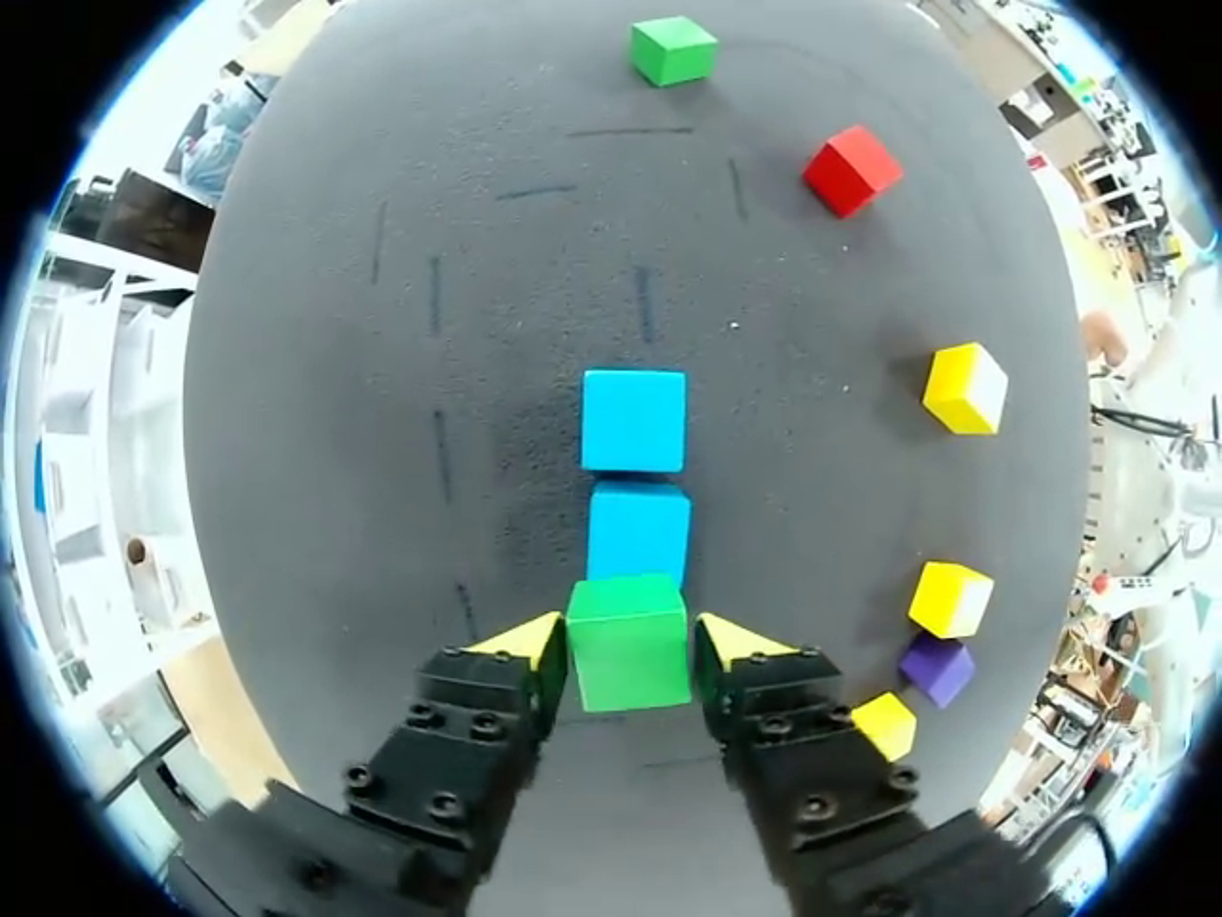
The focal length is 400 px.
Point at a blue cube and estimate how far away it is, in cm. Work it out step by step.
Position in the image: (634, 409)
Edge pixels: (583, 420), (684, 420)
Size in the image = 684 - 583 = 101 px
True size ≈ 3.0 cm
Depth = focal length · true size / size in the image = 400 · 3.0 / 101 = 11.9 cm
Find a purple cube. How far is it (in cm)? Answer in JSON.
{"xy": [940, 667], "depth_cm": 13.7}
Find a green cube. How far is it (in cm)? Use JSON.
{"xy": [625, 619], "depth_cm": 9.3}
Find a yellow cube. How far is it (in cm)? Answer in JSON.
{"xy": [951, 593], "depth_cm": 13.4}
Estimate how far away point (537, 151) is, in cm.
13.7
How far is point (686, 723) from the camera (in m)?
0.160
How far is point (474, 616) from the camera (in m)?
0.153
